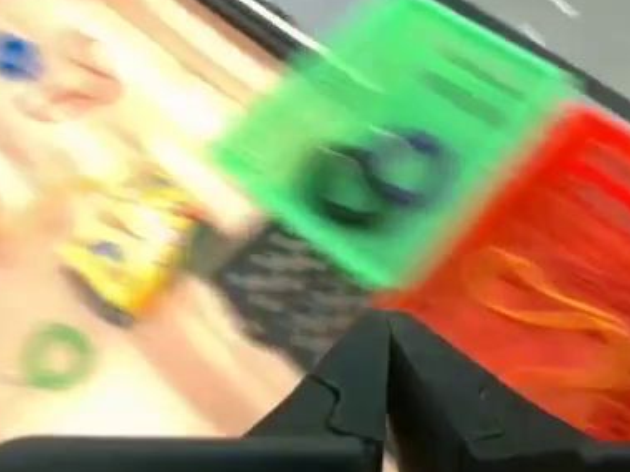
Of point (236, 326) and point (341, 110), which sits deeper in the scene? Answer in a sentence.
Between point (236, 326) and point (341, 110), the more distant from the lens is point (236, 326).
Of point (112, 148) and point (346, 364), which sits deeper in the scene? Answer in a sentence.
Between point (112, 148) and point (346, 364), the more distant from the lens is point (112, 148).
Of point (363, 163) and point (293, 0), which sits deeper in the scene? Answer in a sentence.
Between point (363, 163) and point (293, 0), the more distant from the lens is point (293, 0).
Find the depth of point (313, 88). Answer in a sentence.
Point (313, 88) has a depth from the camera of 11.3 in.
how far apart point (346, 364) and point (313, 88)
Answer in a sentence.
A string stretched from point (346, 364) to point (313, 88) would measure 9.1 in.
